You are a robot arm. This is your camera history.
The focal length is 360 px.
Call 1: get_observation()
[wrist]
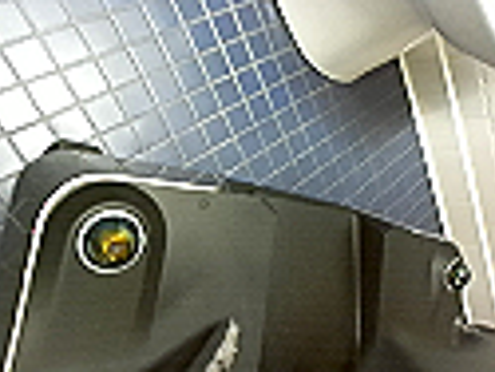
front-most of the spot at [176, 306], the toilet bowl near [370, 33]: the spot at [176, 306]
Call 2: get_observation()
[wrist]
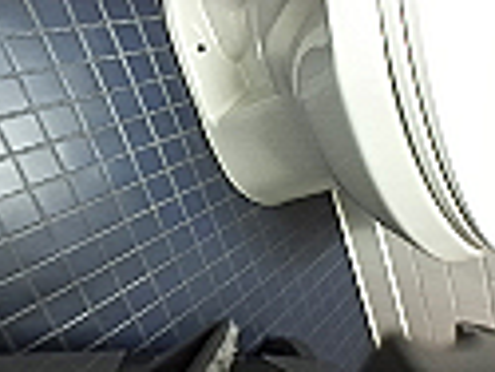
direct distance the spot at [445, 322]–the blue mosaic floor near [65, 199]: 87.0 cm
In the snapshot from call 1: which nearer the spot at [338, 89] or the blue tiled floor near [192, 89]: the blue tiled floor near [192, 89]
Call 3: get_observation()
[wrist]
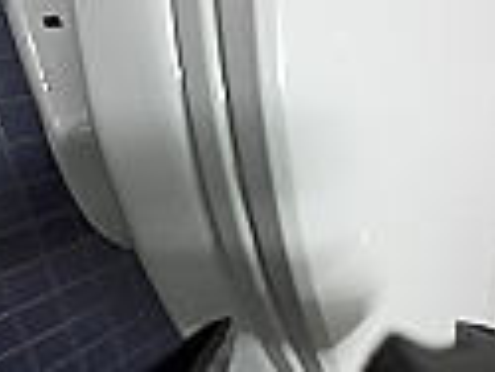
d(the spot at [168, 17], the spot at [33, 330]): 51.6 cm
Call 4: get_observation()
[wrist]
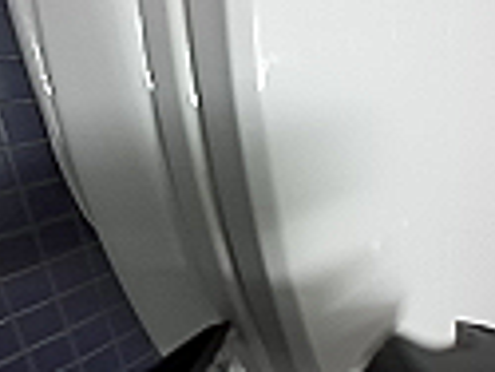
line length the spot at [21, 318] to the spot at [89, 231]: 13.3 cm
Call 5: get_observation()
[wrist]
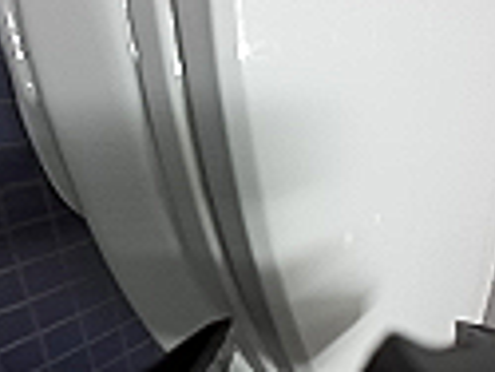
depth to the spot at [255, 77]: 9.7 cm
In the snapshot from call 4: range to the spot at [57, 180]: 49.0 cm
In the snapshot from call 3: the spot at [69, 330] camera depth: 51.9 cm
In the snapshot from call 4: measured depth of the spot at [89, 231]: 51.8 cm
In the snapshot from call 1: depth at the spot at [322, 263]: 48.0 cm
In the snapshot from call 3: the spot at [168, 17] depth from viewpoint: 12.3 cm
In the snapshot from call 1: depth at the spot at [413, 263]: 51.6 cm
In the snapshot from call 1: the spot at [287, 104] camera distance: 72.8 cm
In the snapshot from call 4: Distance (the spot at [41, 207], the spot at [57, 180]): 4.1 cm
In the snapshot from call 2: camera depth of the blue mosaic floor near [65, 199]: 54.8 cm
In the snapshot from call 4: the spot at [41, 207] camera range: 47.9 cm
